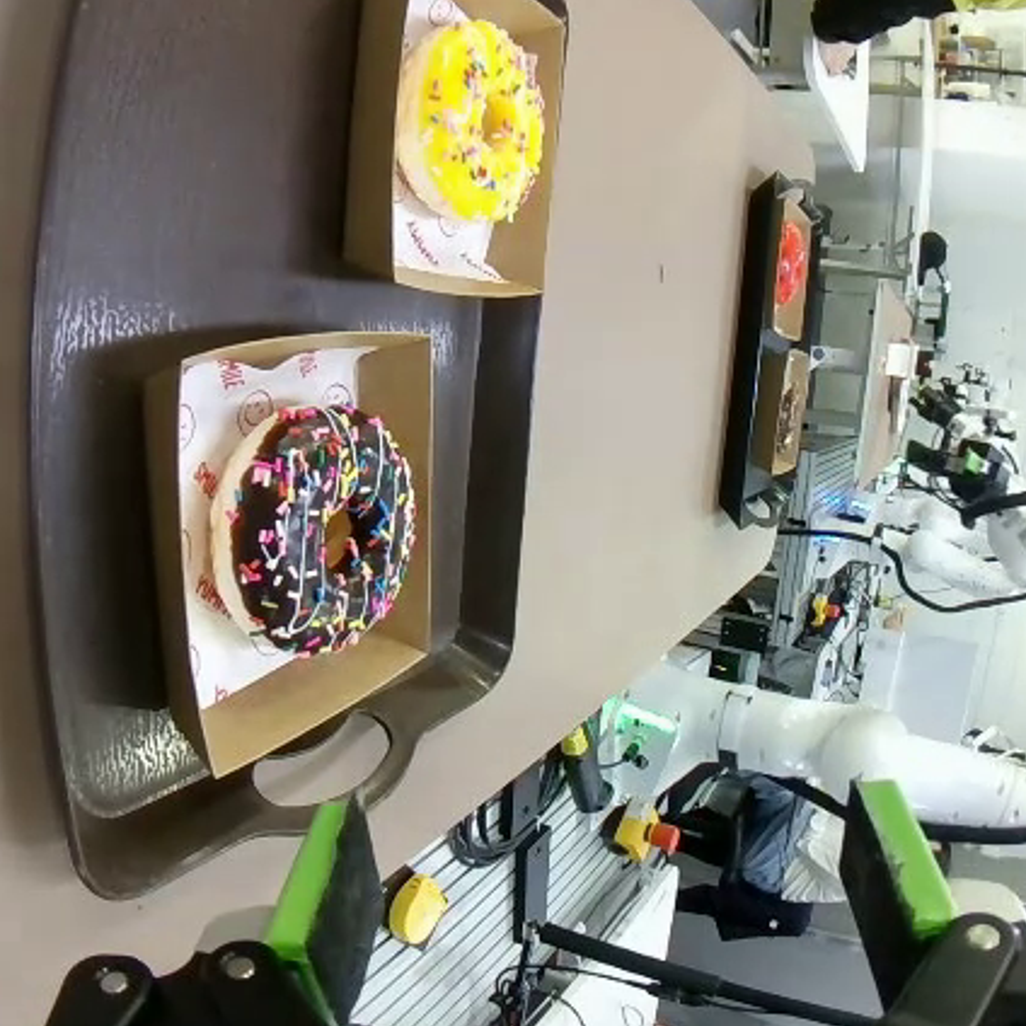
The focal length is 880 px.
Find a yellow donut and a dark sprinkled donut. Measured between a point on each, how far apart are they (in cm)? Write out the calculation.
Yellow donut: at (473, 122), depth ~ 33.7 cm
Dark sprinkled donut: at (313, 528), depth ~ 29.5 cm
Offset in the image plane ~ 17.6 cm
Depth offset = 33.7 - 29.5 = 4.2 cm
Distance = sqrt(offset in the image plane**2 + depth offset**2) = sqrt(17.6**2 + 4.2**2) = 18.1 cm
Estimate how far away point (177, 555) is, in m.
0.252
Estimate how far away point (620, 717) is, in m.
1.151
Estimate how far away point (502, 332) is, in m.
0.446
